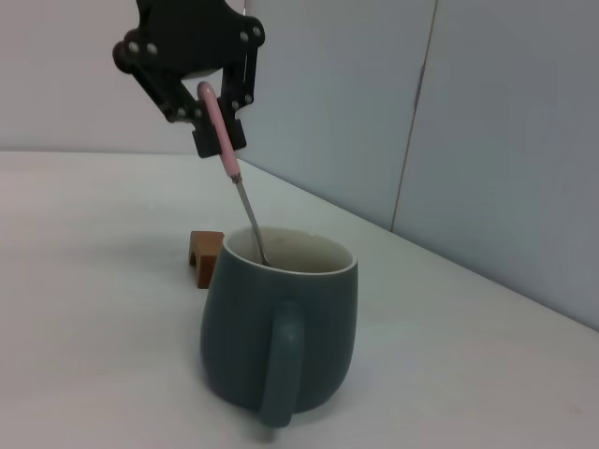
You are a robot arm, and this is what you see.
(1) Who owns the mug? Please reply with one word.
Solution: Unknown
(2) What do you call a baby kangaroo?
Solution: A baby kangaroo is called a joey.
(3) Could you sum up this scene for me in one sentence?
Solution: A black gripper holds a thin utensil with a pink handle in a dark mug on a white surface, with a small brown block behind it.
(4) Camera-to-spot at (309, 330) range in millimeters?
Solution: 301mm.
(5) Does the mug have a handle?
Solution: Yes, the mug has a handle.
(6) Distance of the cup located at (279, 327) from the lens in millimeters?
Solution: 282mm.
(7) What is the depth value of the spot at (365, 410) in millimeters?
Solution: 344mm.
